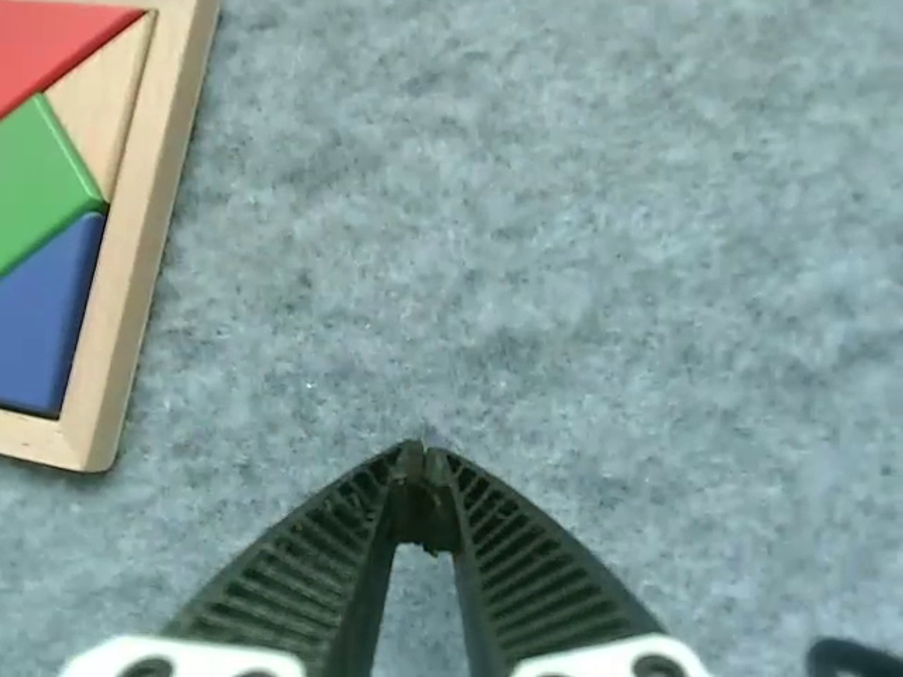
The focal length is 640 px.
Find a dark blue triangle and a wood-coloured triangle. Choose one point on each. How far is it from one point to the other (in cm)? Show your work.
Dark blue triangle: pixel (45, 289), depth ~ 14.7 cm
Wood-coloured triangle: pixel (92, 99), depth ~ 15.3 cm
Offset in the image plane ~ 4.7 cm
Depth offset = 15.3 - 14.7 = 0.6 cm
Straight-line distance = sqrt(offset in the image plane**2 + depth offset**2) = sqrt(4.7**2 + 0.6**2) = 4.7 cm
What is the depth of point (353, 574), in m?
0.09
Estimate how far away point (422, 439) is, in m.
0.14
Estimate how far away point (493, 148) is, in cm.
14.2
